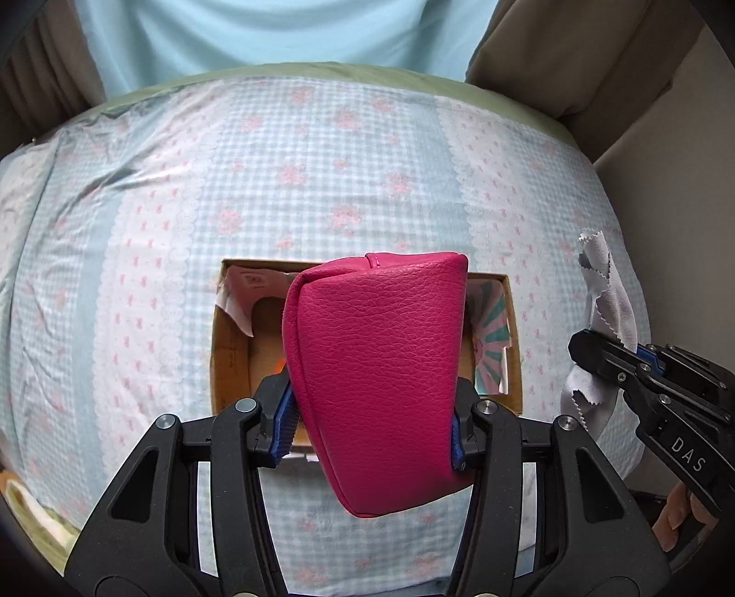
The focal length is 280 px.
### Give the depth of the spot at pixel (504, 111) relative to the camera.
57.5cm

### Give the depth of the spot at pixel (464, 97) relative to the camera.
55.6cm

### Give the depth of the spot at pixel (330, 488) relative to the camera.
28.6cm

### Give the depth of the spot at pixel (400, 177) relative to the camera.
44.5cm

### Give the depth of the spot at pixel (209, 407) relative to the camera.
29.2cm

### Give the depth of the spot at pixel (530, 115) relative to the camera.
61.4cm

